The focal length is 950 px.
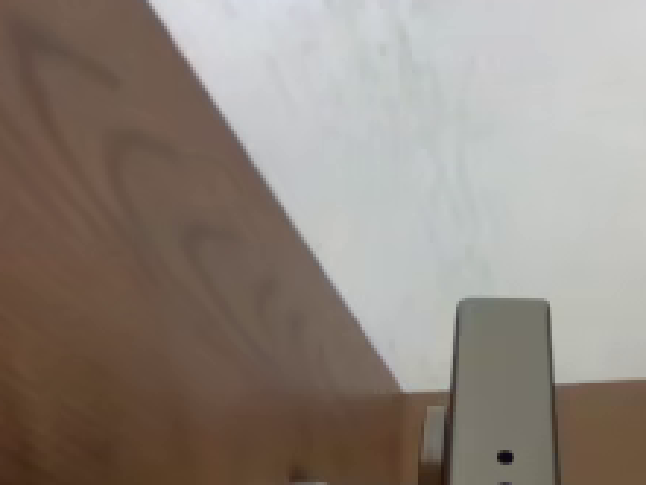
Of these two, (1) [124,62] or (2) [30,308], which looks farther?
(1) [124,62]

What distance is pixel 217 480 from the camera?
68.1cm

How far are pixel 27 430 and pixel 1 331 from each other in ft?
0.16

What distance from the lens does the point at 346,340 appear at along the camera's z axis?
103.5cm

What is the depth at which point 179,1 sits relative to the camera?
605 millimetres

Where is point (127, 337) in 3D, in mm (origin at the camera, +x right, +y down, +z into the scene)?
(-105, 52, 562)

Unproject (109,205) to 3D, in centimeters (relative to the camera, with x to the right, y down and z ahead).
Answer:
(-11.2, -2.0, 54.9)

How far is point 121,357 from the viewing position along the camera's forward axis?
55.4 cm

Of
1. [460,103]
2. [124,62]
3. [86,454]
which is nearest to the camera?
[86,454]

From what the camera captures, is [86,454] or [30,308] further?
[86,454]

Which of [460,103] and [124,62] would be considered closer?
[124,62]

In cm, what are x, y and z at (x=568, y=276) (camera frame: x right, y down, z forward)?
(24.8, 3.4, 93.7)

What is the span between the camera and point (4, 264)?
456 mm

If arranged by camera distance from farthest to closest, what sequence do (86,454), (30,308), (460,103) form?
(460,103) > (86,454) > (30,308)

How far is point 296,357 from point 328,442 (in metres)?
0.13

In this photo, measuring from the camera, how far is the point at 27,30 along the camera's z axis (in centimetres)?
47.8

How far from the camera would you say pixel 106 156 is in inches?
21.57

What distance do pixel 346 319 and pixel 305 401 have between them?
0.17 meters

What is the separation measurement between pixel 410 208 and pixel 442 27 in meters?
0.25

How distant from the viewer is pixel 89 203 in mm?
529

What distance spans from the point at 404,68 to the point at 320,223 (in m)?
0.25

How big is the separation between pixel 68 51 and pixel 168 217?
0.14 m

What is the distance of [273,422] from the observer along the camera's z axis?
0.80m
